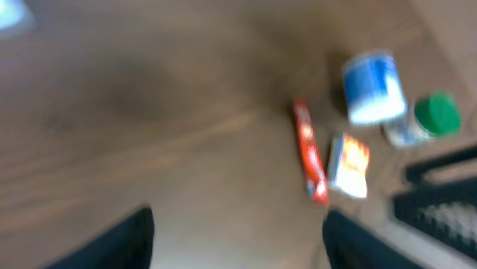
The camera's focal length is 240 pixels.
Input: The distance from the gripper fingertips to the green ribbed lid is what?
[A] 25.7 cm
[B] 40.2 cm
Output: B
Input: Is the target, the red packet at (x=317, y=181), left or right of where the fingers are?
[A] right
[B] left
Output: A
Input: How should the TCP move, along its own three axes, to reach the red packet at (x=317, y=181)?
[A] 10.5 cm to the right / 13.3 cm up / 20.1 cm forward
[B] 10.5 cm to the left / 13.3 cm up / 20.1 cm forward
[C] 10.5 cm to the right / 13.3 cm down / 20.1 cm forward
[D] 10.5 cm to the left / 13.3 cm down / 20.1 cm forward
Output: C
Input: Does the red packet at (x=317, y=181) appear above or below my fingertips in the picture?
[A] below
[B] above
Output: B
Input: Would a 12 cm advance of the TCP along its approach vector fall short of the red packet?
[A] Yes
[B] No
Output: A
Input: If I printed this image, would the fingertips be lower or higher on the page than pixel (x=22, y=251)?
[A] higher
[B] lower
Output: A
